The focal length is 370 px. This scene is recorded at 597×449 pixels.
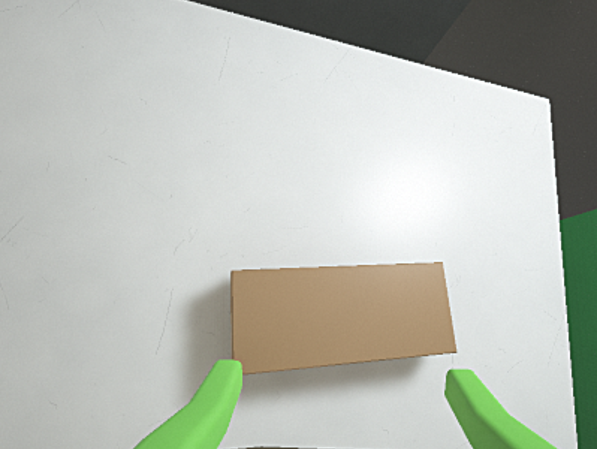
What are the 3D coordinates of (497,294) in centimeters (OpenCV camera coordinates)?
(16.1, 5.6, 29.3)

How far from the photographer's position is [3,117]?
25.8 cm

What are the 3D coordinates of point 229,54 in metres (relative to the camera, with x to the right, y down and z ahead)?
(-0.055, -0.138, 0.302)

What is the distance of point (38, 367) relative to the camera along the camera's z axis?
0.742 feet

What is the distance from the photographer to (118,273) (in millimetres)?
247

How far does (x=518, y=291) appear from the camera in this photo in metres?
0.298

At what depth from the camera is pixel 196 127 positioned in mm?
281

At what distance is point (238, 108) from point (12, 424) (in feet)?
0.800

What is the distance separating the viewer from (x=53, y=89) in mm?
269

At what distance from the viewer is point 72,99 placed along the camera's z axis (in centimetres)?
27.0

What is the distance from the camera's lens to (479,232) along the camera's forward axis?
30.4cm

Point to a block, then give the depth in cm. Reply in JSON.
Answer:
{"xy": [338, 315], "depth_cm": 23.1}
